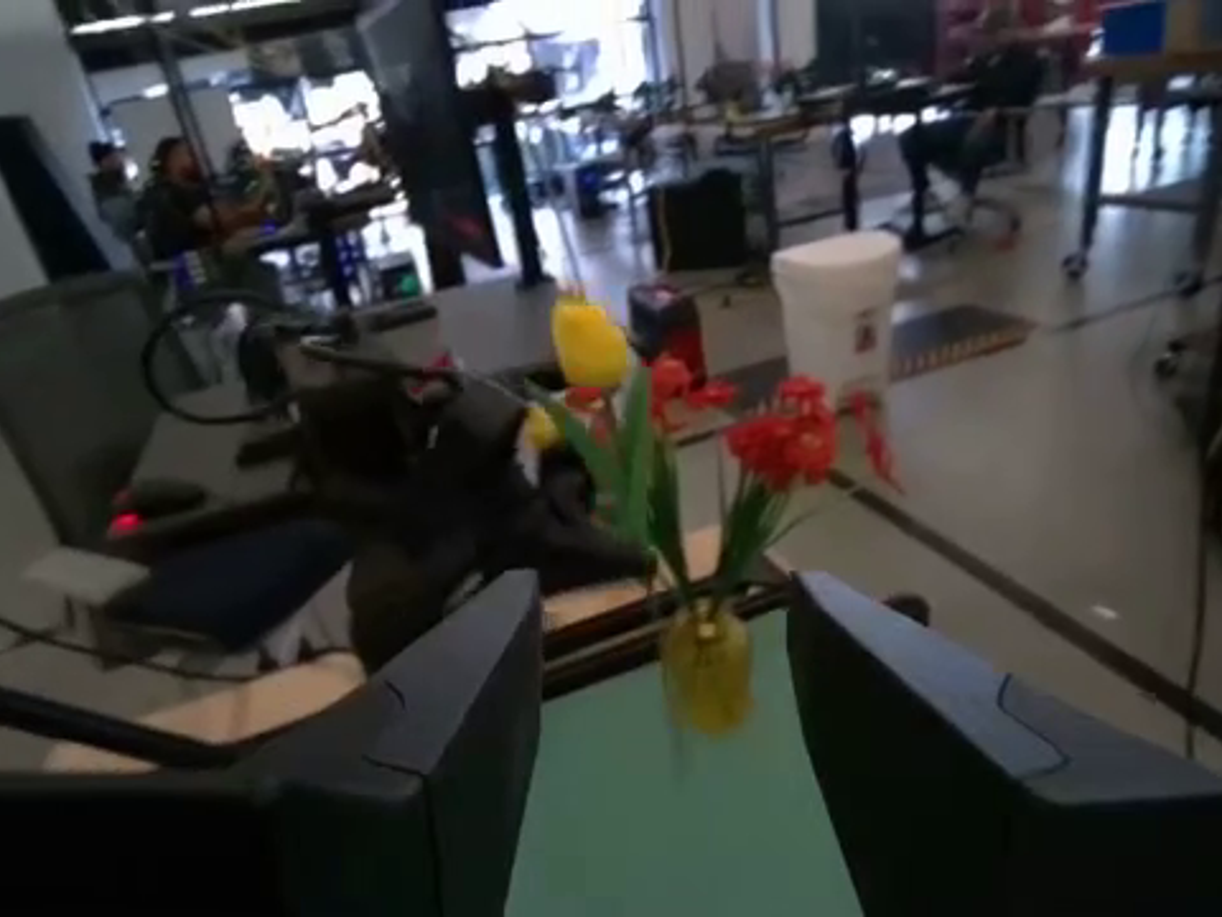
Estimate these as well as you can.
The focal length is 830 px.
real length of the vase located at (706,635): 11.4 cm
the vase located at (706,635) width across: 7.0 cm
